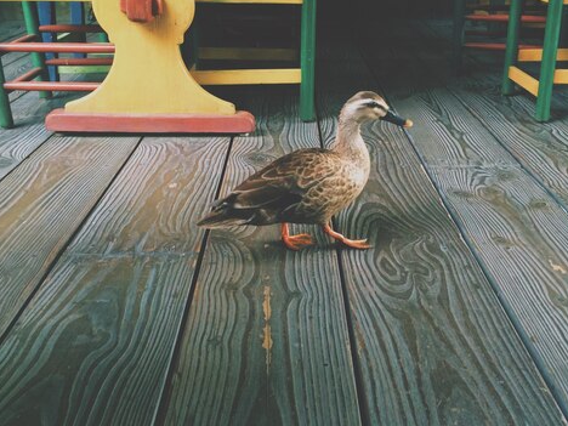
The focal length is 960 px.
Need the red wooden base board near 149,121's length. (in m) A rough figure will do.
I'd guess 0.5 metres.

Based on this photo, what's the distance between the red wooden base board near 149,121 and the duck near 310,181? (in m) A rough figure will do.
Roughly 0.8 metres.

